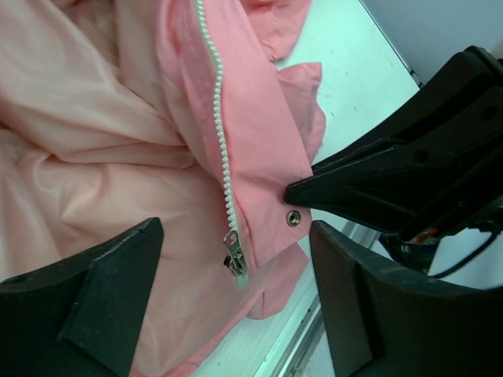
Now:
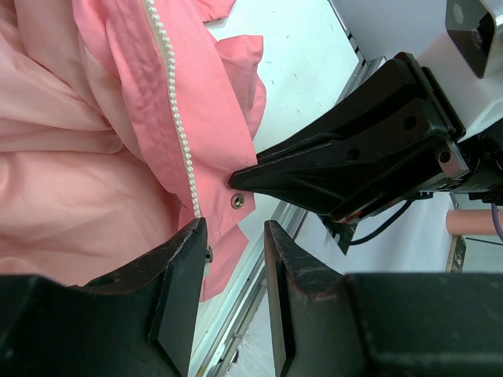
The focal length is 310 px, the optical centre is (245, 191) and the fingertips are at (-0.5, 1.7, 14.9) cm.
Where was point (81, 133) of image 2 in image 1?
[160, 147]
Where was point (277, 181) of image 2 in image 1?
[335, 194]
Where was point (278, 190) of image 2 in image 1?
[338, 206]
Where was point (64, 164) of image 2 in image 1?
[145, 175]
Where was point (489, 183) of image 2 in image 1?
out of view
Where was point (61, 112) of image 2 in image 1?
[146, 128]
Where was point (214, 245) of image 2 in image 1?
[267, 261]
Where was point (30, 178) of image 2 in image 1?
[116, 185]
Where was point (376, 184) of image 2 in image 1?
[453, 193]
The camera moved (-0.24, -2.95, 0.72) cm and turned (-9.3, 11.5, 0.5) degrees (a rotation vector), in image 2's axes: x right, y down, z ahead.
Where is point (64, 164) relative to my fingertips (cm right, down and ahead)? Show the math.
Same point in image 1: (145, 175)
Lens distortion: small
Without the rotation = (145, 175) rotated by (9.3, -11.5, -0.5) degrees = (67, 121)
Shift in y = 121 - 164 = -43 px
Pixels from centre = 121 - 191 = -70 px
Depth = (focal length × move down - pixels from centre × move ahead) / shift = (310 × (-2.95) - (-70) × 0.72) / (-43) = (-914.5 - (-50.4)) / (-43) = -864.1 / (-43) = 20.1 cm
Right of the camera ≈ -11.9 cm
Down from the camera ≈ -1.8 cm
From the fingertips = (right, down, depth) - fingertips = (-11.9, -1.8, 20.1) - (-0.5, 1.7, 14.9) = (-11.4, -3.5, 5.2) cm
Between the fingers? no
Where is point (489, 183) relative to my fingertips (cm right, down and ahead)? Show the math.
Same point in image 1: out of view, so can't triangulate
Estimated depth ≈ 23.0 cm
Right of the camera ≈ 18.4 cm
Down from the camera ≈ -0.6 cm
From the fingertips = (right, down, depth) - fingertips = (18.4, -0.6, 23.0) - (-0.5, 1.7, 14.9) = (18.9, -2.3, 8.1) cm
Between the fingers? no
